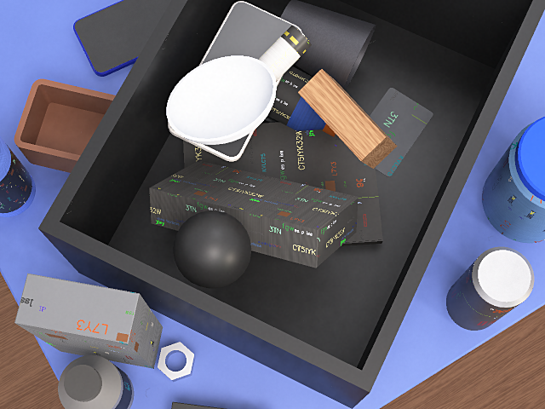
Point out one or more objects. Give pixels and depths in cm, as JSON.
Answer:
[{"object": "cup", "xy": [329, 40], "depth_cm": 89.7}, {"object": "block", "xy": [347, 119], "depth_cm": 84.7}]

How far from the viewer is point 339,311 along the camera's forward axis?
3.014 feet

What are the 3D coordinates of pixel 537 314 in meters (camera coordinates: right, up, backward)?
(0.499, -0.208, -1.762)

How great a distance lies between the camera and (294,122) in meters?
0.920

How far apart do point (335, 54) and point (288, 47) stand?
6.5 centimetres

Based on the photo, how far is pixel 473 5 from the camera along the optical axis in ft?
2.963

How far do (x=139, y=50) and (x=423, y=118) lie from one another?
30.8cm

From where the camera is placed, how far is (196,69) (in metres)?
0.861

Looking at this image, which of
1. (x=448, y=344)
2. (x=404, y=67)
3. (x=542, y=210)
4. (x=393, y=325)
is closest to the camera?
(x=393, y=325)

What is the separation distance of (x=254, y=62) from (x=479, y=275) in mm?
275

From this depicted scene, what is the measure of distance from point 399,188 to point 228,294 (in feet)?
0.672

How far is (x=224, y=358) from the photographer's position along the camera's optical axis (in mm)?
909

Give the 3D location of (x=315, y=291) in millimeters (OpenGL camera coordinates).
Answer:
(42, -86, -924)

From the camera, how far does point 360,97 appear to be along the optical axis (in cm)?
98.3

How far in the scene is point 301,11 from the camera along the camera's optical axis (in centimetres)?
90.9

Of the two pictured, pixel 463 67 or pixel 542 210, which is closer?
pixel 542 210

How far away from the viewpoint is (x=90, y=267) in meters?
0.842

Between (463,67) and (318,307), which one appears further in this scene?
(463,67)
